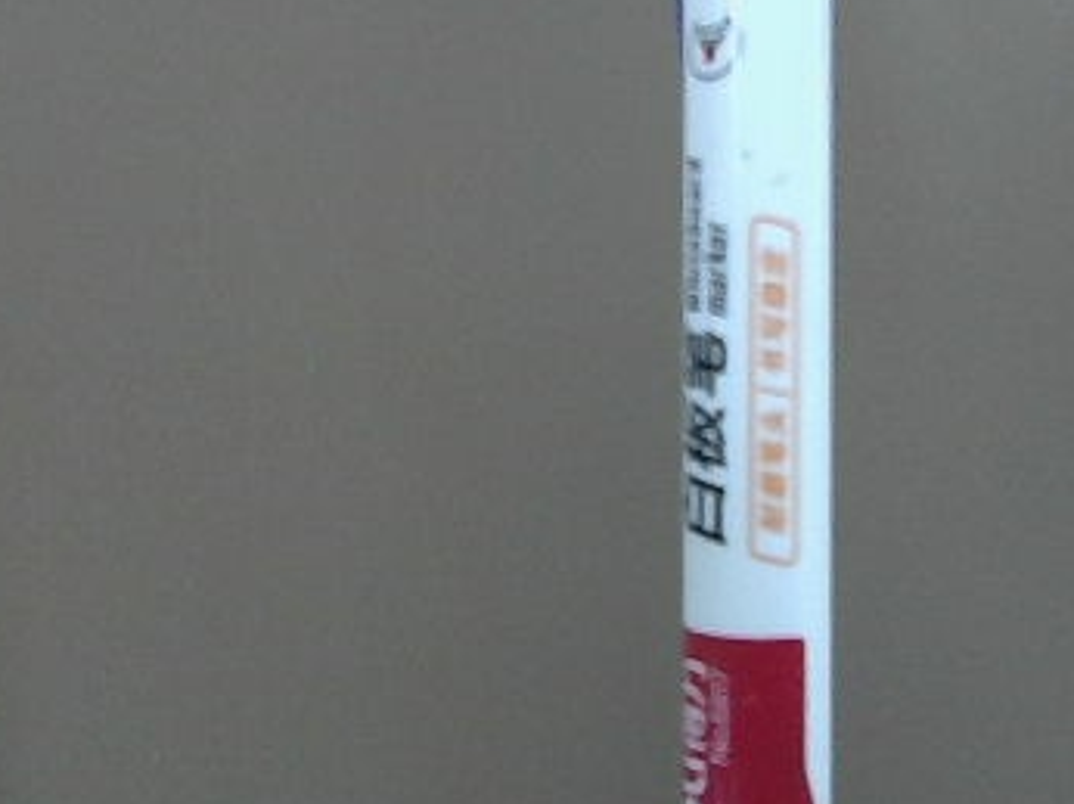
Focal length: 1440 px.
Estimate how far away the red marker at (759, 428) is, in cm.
12.8
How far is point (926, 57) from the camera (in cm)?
39.5
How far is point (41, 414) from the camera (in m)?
0.37
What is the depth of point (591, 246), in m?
0.38
